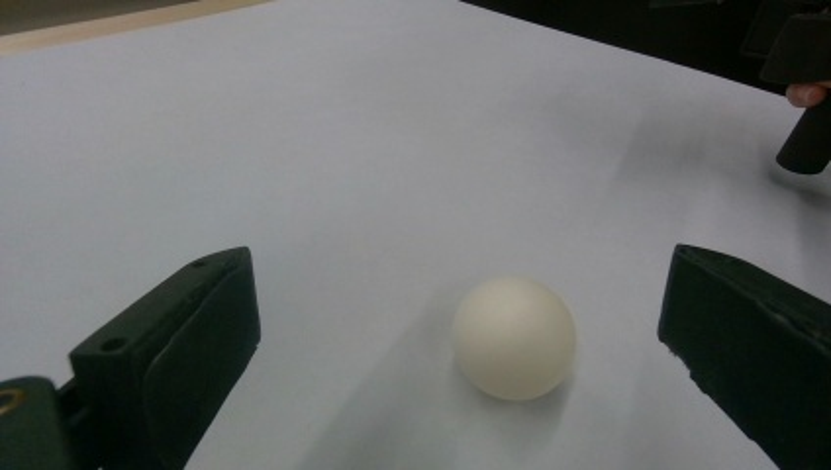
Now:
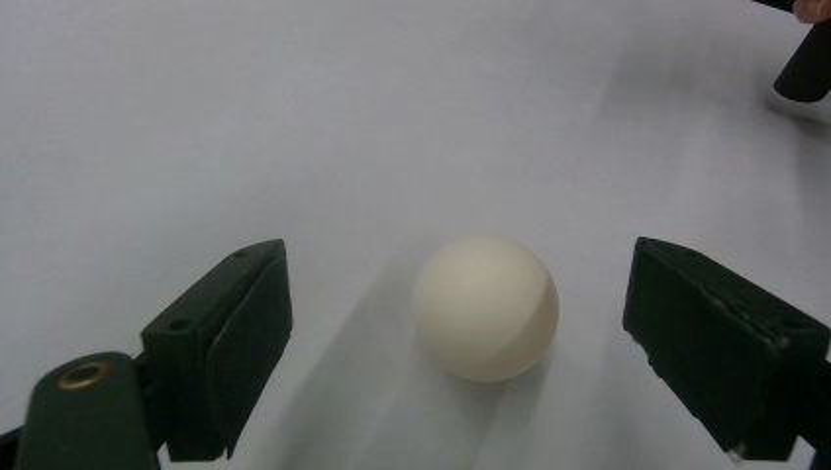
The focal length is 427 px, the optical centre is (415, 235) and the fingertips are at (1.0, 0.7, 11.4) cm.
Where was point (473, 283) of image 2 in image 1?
[505, 311]
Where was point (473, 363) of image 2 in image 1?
[504, 379]
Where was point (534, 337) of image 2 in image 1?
[557, 358]
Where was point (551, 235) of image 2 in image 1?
[574, 282]
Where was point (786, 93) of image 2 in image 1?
[788, 165]
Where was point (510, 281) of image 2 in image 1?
[537, 310]
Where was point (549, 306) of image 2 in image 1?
[570, 335]
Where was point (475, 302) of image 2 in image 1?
[507, 327]
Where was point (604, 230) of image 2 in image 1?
[624, 279]
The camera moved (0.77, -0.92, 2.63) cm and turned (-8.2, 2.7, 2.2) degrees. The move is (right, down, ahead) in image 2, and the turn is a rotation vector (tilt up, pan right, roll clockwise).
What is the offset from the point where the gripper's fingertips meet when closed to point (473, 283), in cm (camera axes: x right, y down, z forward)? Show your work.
Same point in image 1: (505, 311)
Lens distortion: small
Corrected for the turn = (505, 311) rotated by (8.2, -2.7, -2.2) degrees = (485, 246)
Parallax in y = 246 - 283 = -37 px
Pixels from centre = 246 - 235 = 11 px
Depth = (focal length · move down - pixels from centre · move ahead) / parallax = (427 · (-0.92) - 11 · 2.63) / (-37) = (-392.84 - 28.93) / (-37) = -421.77 / (-37) = 11.4 cm
Right of the camera = (x - centre x) · depth / focal length = (473 - 415) · 11.4 / 427 = 1.5 cm
Down from the camera = (y - centre y) · depth / focal length = (283 - 235) · 11.4 / 427 = 1.3 cm
From the fingertips = (right, down, depth) - fingertips = (1.5, 1.3, 11.4) - (1.0, 0.7, 11.4) = (0.5, 0.6, 0.0) cm
Would the fingertips close on that exact spot? yes
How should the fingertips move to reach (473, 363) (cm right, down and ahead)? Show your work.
Same point in image 1: (504, 379)
Lens distortion: small
Corrected for the turn = (504, 379) rotated by (8.2, -2.7, -2.2) degrees = (484, 310)
Parallax in y = 310 - 363 = -53 px
Pixels from centre = 310 - 235 = 75 px
Depth = (focal length · move down - pixels from centre · move ahead) / parallax = (427 · (-0.92) - 75 · 2.63) / (-53) = (-392.84 - 197.25) / (-53) = -590.09 / (-53) = 11.1 cm
Right of the camera = (x - centre x) · depth / focal length = (473 - 415) · 11.1 / 427 = 1.5 cm
Down from the camera = (y - centre y) · depth / focal length = (363 - 235) · 11.1 / 427 = 3.3 cm
From the fingertips = (right, down, depth) - fingertips = (1.5, 3.3, 11.1) - (1.0, 0.7, 11.4) = (0.5, 2.6, -0.3) cm
Would the fingertips close on that exact spot? no
